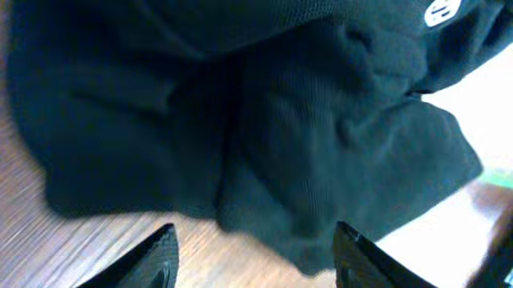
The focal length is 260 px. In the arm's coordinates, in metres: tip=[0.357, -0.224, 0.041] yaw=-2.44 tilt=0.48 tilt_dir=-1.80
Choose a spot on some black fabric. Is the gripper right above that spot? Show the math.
Black fabric: pixel (175, 132)
Going straight down, the gripper lands at: (232, 208)
Error right in the picture ≈ -0.023 m
Error up in the picture ≈ 0.035 m
Picture right, in the arm's axes = (cos(yaw), sin(yaw)) = (cos(-2.44), sin(-2.44)) = (-0.764, -0.645)
Picture up, in the arm's axes = (-sin(yaw), cos(yaw)) = (0.645, -0.764)
Move = error right × picture right + error up × picture up = -0.023 × (-0.764, -0.645) + 0.035 × (0.645, -0.764) = (0.040, -0.012) m
Target = tip + move = (0.357, -0.224) + (0.040, -0.012) = (0.397, -0.236) m
Length of the move = √(0.040² + (-0.012)²) = 0.042 m
Lined up (within 0.02 m)? 0.042 ≥ 0.02, so no
